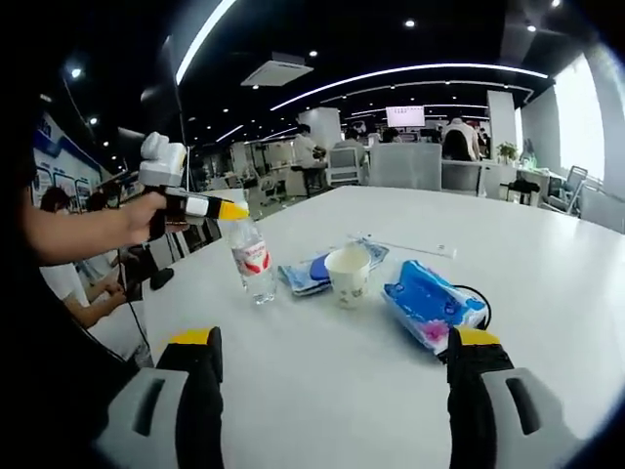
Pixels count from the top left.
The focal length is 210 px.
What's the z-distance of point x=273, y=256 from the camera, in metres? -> 0.554 metres.
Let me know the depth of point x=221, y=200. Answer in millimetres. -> It's about 261 millimetres away.
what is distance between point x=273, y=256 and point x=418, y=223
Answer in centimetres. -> It comes to 46.1 centimetres.
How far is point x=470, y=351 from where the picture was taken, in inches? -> Depth: 2.6 inches.
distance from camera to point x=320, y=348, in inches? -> Roughly 10.6 inches from the viewpoint.
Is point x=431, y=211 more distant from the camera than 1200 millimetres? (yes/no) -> no
